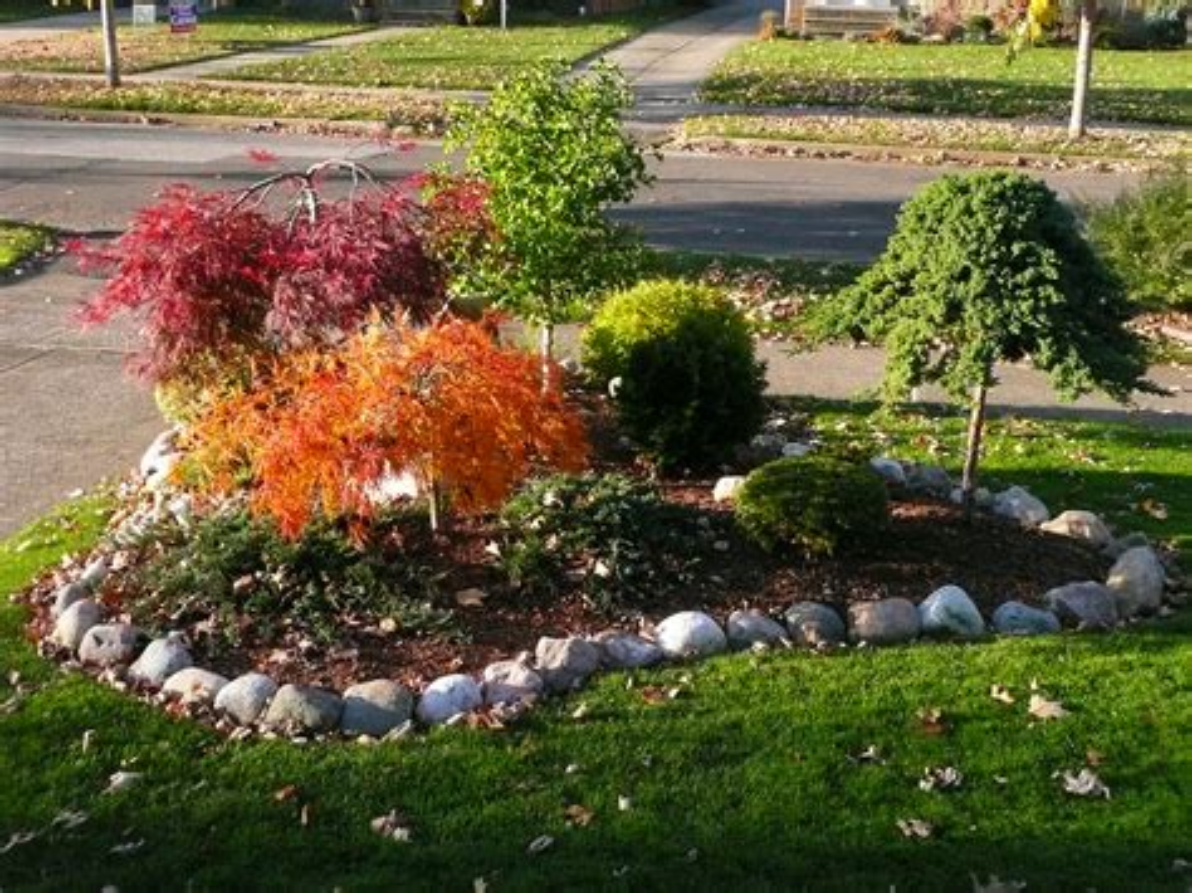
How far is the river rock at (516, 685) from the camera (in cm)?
598.0
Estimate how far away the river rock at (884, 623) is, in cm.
652.7
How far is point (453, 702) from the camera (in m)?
5.871
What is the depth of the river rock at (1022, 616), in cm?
665.6
